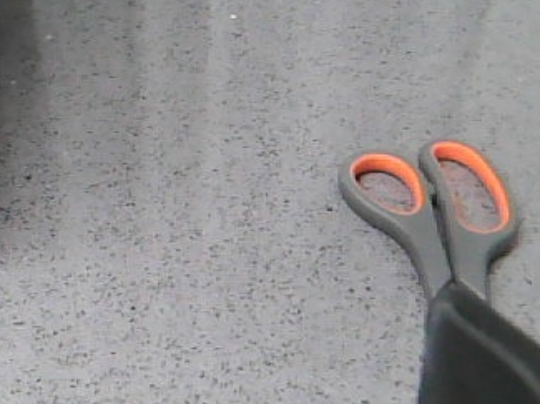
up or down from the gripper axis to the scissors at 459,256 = down
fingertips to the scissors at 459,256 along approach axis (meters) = 0.206
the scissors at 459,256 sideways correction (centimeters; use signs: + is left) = -12.6
